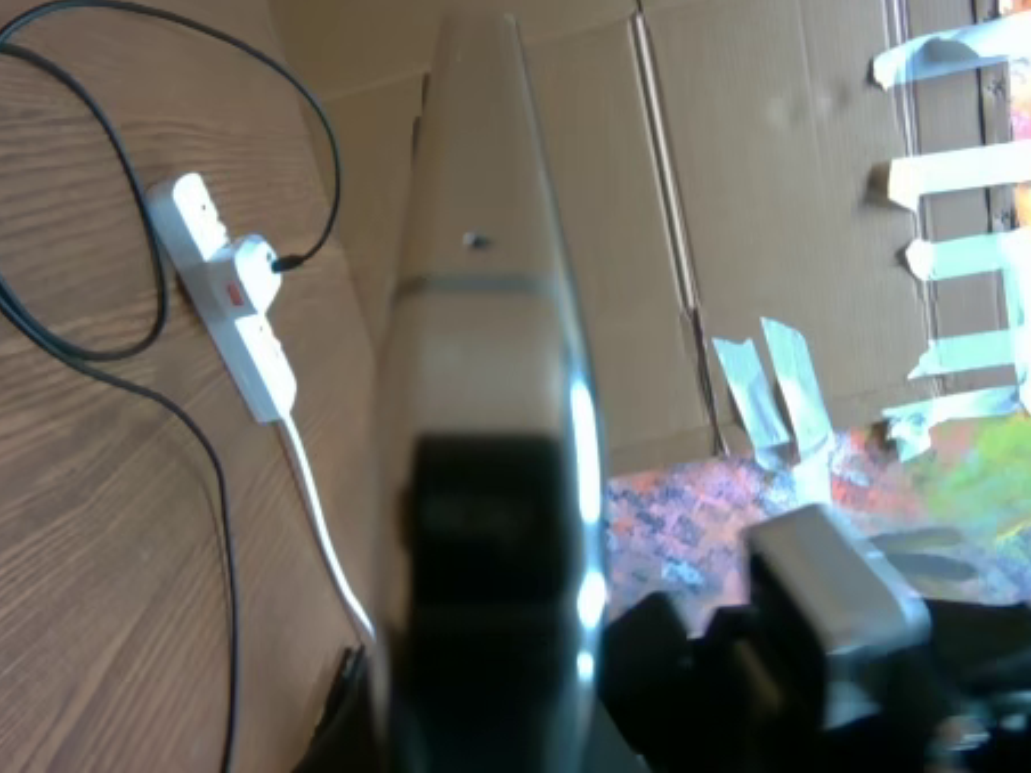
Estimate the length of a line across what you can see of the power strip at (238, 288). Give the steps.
Real size ≈ 20.3 cm
Edge pixels: (180, 176), (295, 397)
Size in pixels = √((295 - 180)² + (397 - 176)²) = 249 px
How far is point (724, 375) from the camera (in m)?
1.04
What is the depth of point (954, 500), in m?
1.09
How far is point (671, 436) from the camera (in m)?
1.07
